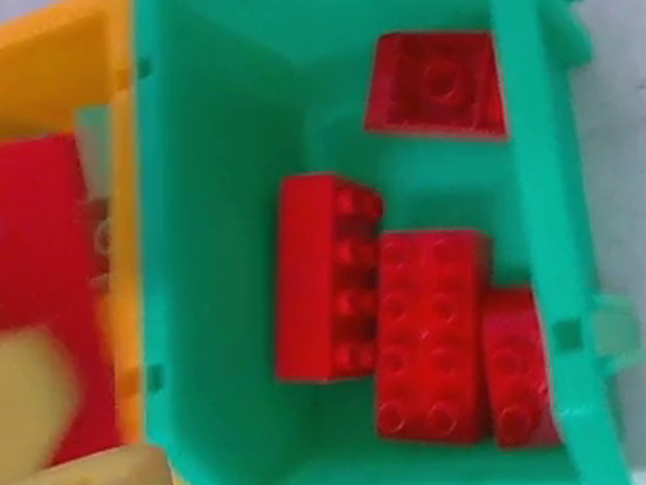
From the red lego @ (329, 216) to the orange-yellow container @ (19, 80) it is 12.7cm.
